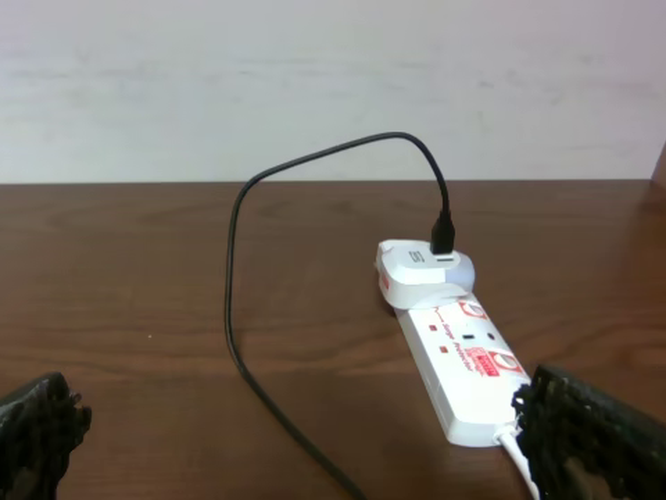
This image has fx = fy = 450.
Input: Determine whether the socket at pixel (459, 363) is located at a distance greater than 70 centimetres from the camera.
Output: no
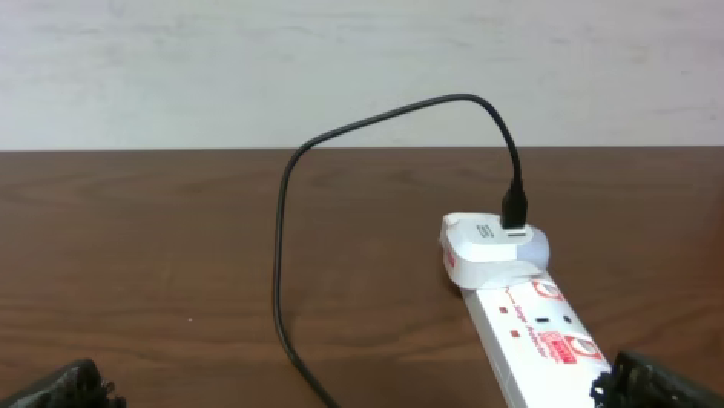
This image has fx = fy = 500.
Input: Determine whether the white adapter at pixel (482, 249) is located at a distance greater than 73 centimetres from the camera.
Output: no
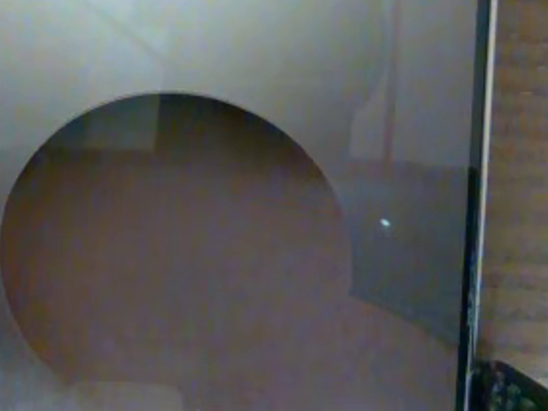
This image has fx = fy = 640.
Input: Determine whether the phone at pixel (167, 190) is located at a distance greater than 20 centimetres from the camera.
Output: no
